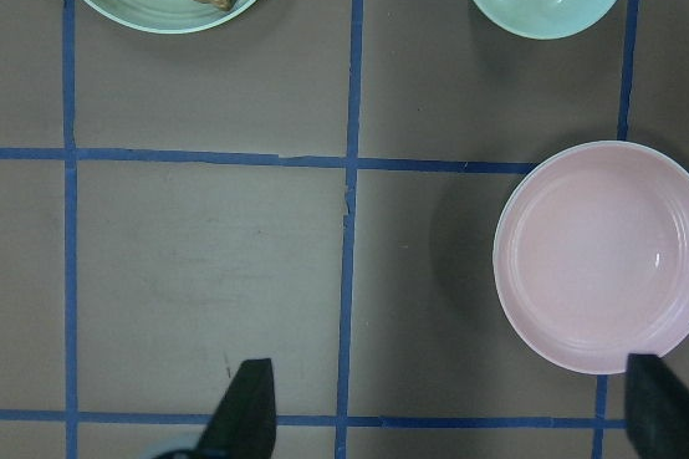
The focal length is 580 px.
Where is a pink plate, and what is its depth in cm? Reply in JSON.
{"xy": [606, 240], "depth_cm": 52.4}
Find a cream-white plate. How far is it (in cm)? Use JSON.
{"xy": [151, 11], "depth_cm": 48.3}
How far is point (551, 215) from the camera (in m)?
0.519
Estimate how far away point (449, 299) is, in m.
0.528
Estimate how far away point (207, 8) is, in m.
0.486
